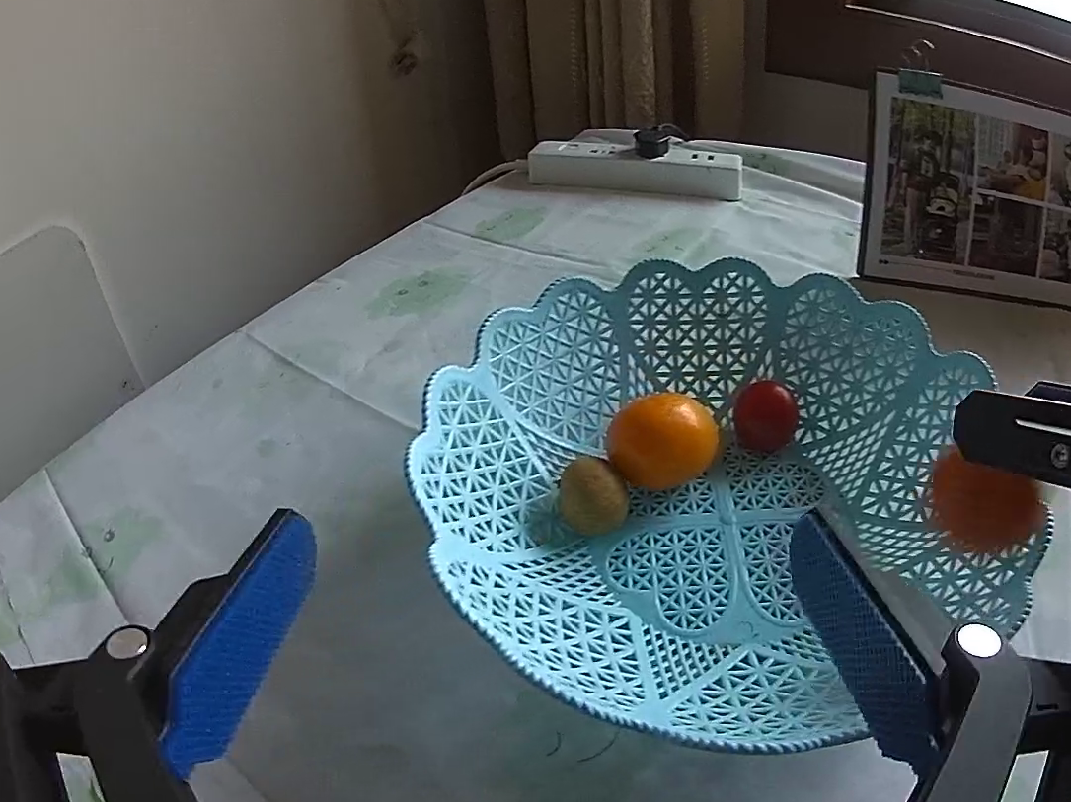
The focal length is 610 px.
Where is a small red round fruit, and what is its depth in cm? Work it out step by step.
Location: (764, 410)
Edges: (765, 380), (765, 453)
Size in pixels = 453 - 380 = 73 px
Real size ~ 3.0 cm
Distance = focal length * real size / size in pixels = 610 * 3.0 / 73 = 25.1 cm
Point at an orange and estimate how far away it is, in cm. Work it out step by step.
Location: (660, 438)
Edges: (642, 396), (680, 483)
Size in pixels = sqrt((680 - 642)**2 + (483 - 396)**2) = 95 px
Real size ~ 3.6 cm
Distance = focal length * real size / size in pixels = 610 * 3.6 / 95 = 23.1 cm
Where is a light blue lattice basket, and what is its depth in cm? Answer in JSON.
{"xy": [671, 624], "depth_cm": 18.4}
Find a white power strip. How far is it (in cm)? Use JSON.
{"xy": [605, 166], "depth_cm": 50.4}
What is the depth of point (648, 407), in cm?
22.3
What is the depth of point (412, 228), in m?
0.462
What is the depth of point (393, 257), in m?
0.421
